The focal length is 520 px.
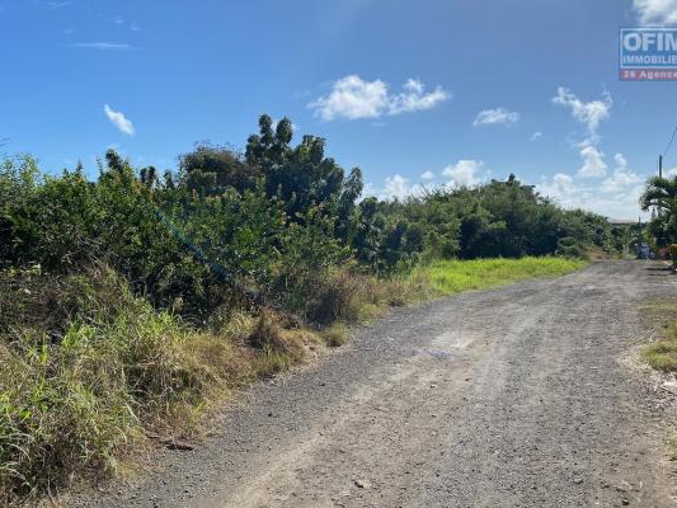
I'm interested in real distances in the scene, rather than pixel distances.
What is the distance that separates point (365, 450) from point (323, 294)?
5413 mm

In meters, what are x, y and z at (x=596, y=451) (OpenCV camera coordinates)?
(2.02, 1.55, 4.12)

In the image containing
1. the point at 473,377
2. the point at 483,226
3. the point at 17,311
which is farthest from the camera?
the point at 483,226

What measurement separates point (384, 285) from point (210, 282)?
19.3 feet

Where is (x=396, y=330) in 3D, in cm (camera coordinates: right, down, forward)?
(103, 136, 918)

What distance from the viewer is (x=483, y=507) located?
3.36 m

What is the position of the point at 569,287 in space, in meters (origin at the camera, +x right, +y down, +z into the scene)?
(7.23, 1.06, 16.43)

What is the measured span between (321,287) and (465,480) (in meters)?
6.07

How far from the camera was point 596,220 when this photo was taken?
53.6m

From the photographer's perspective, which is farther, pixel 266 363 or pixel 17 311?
pixel 266 363

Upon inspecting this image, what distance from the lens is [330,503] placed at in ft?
11.3

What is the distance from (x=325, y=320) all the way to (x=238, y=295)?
2097mm

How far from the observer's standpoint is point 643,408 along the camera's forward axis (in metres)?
5.07

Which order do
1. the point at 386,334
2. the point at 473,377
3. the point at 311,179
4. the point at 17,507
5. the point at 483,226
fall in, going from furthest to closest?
the point at 483,226 → the point at 311,179 → the point at 386,334 → the point at 473,377 → the point at 17,507

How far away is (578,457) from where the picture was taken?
13.2ft

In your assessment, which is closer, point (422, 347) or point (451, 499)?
point (451, 499)

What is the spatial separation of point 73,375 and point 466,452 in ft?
10.7

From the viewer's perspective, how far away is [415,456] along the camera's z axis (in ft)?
13.5

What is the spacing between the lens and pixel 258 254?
7865mm

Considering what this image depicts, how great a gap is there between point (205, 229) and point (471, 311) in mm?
6407

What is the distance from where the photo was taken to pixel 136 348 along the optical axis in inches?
198

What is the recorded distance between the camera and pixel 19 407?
3.74m

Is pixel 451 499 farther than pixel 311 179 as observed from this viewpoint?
No
